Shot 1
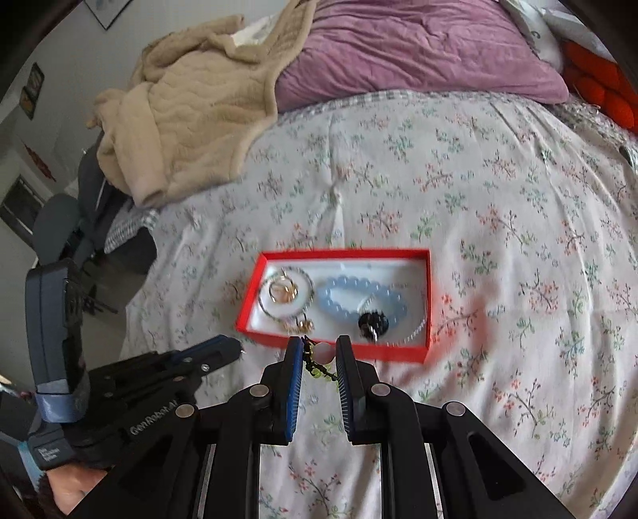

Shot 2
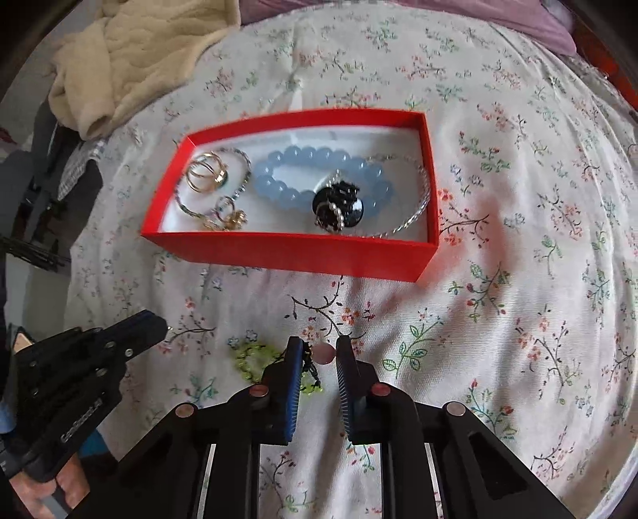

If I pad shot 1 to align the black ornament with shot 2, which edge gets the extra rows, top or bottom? bottom
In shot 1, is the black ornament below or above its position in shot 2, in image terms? below
